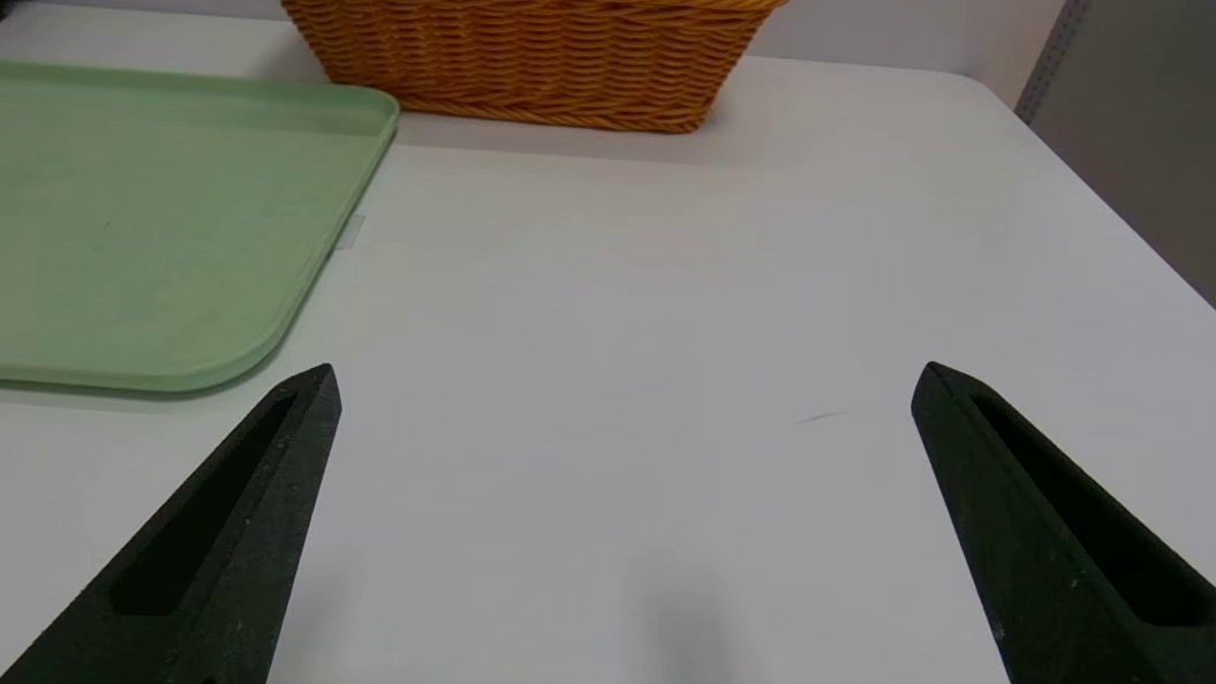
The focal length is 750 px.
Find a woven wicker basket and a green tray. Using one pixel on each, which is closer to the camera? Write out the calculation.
Woven wicker basket: at (617, 65), depth ≈ 40.9 cm
Green tray: at (78, 217), depth ≈ 33.3 cm
Compare the depths: 33.3 < 40.9
Answer: green tray
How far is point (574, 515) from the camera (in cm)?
22.6
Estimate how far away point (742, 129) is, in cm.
45.7
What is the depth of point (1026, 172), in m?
0.436
